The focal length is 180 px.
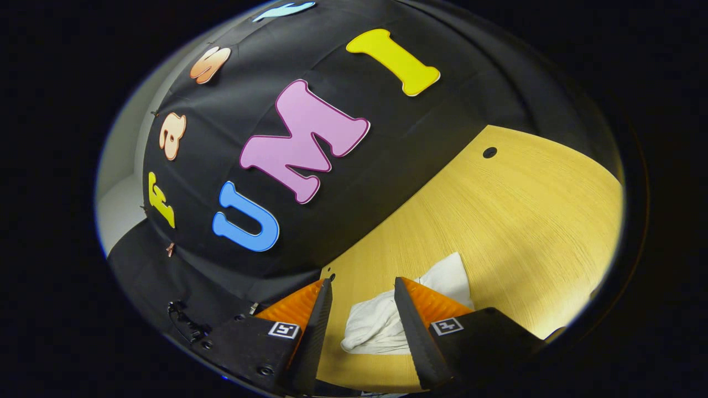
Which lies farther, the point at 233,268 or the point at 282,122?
the point at 233,268

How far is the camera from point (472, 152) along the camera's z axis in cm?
53.1

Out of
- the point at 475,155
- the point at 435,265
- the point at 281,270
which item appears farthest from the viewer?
the point at 281,270

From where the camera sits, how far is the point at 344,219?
679 millimetres

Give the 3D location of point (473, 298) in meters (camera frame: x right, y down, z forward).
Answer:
(0.225, 0.205, 0.231)

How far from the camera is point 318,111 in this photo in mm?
448

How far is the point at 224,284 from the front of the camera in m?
0.679

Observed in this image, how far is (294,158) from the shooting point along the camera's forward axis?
1.661ft

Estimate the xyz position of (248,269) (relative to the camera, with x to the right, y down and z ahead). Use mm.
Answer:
(-539, 377, 715)

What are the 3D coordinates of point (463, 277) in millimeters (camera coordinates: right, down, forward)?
(206, 160, 262)

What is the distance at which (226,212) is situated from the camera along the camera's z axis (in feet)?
1.791

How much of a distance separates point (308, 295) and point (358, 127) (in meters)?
0.517

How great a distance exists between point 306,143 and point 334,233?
416mm

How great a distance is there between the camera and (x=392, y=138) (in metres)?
0.534

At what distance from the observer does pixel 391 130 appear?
51.8 cm

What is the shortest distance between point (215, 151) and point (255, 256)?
0.545m

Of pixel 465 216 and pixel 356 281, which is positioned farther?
pixel 356 281

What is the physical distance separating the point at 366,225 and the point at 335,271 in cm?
31.0

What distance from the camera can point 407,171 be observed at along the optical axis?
24.10 inches

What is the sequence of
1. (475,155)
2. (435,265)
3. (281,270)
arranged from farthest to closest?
(281,270)
(475,155)
(435,265)

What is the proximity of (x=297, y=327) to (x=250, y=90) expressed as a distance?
0.616 metres

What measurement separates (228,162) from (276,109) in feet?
0.808
